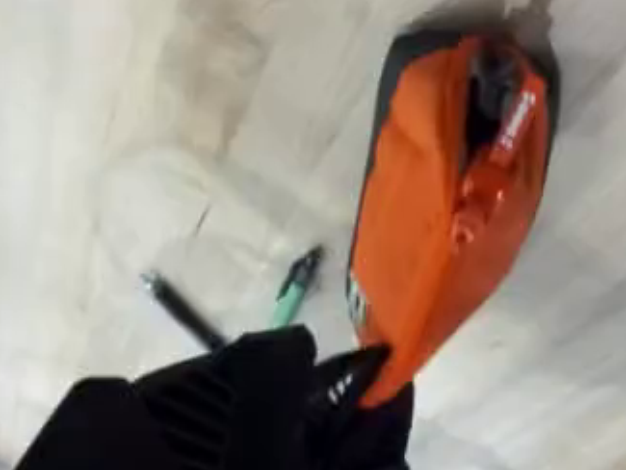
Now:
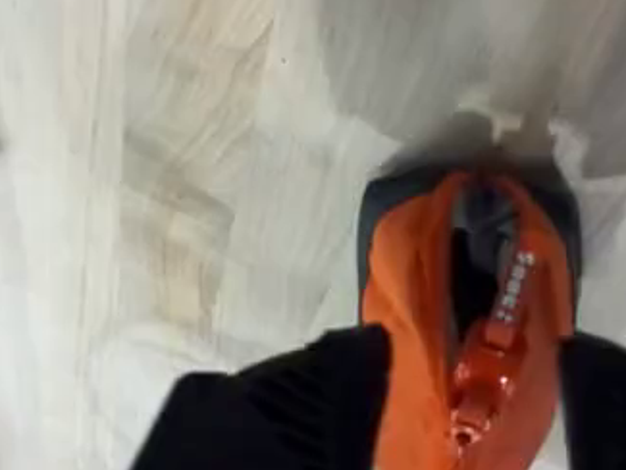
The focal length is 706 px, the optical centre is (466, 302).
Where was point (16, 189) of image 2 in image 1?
[75, 0]
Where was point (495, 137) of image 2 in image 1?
[506, 11]
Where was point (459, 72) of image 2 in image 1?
out of view
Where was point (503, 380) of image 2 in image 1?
[499, 193]
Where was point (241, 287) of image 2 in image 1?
[262, 121]
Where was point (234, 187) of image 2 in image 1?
[276, 27]
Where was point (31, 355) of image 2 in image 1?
[47, 168]
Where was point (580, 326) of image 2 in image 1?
[547, 186]
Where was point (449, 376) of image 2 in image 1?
[457, 187]
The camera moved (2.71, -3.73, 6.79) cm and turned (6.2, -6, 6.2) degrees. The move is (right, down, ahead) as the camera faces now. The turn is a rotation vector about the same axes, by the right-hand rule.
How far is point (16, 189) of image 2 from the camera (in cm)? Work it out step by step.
In image 1: (75, 0)
Lens distortion: small
With the camera's turn undone = (75, 0) rotated by (-6.2, 6, -6.2) degrees = (155, 135)
Parallax in x = 155 - 16 = 139 px
Pixels from centre = 155 - 466 = -311 px
Depth = (focal length * move right - pixels from centre * move ahead) / parallax = (706 * 2.71 - (-311) * 6.79) / 139 = (1913.26 - (-2111.69)) / 139 = 4024.95 / 139 = 29.0 cm
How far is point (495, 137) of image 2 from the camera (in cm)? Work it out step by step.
In image 1: (506, 11)
Lens distortion: small
With the camera's turn undone = (506, 11) rotated by (-6.2, 6, -6.2) degrees = (551, 88)
Parallax in x = 551 - 495 = 56 px
Pixels from centre = 551 - 466 = 85 px
Depth = (focal length * move right - pixels from centre * move ahead) / parallax = (706 * 2.71 - 85 * 6.79) / 56 = (1913.26 - 577.15) / 56 = 1336.11 / 56 = 23.9 cm
